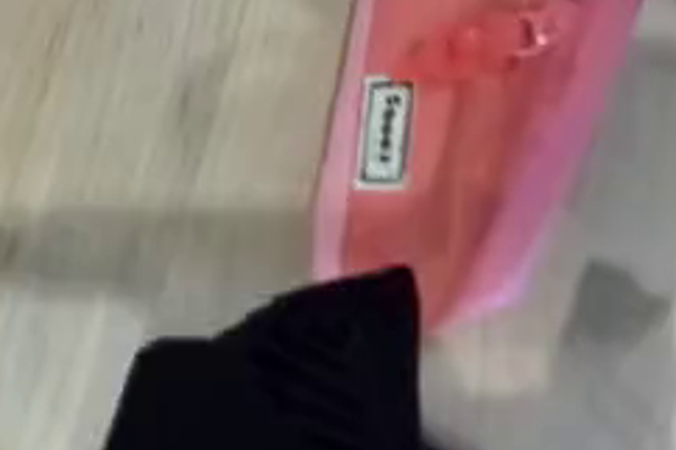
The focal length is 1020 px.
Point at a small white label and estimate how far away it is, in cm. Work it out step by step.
Position in the image: (384, 96)
Endpoints: (380, 187), (390, 81)
Size in pixels = √((390 − 380)² + (187 − 81)²) = 106 px
Physical size ≈ 3.4 cm
Depth = focal length × physical size ÷ size in pixels = 1020 × 3.4 ÷ 106 = 32.7 cm
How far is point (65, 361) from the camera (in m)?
0.34
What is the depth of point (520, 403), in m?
0.37
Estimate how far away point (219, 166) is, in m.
0.36
